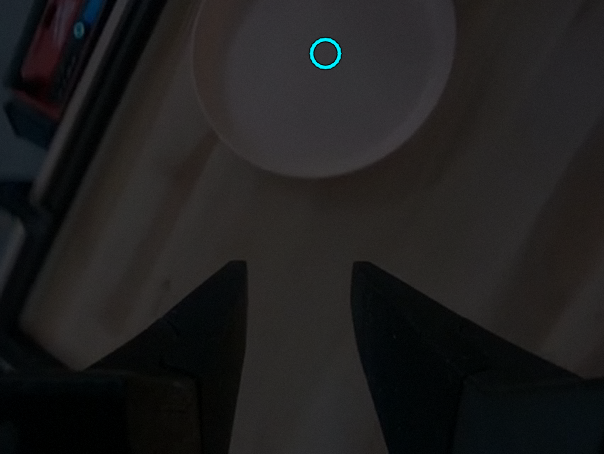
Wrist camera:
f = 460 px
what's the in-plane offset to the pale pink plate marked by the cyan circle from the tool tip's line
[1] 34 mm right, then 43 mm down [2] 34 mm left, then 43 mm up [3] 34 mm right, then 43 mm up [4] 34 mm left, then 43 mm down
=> 3
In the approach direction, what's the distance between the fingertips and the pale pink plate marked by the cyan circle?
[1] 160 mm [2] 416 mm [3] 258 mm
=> 3
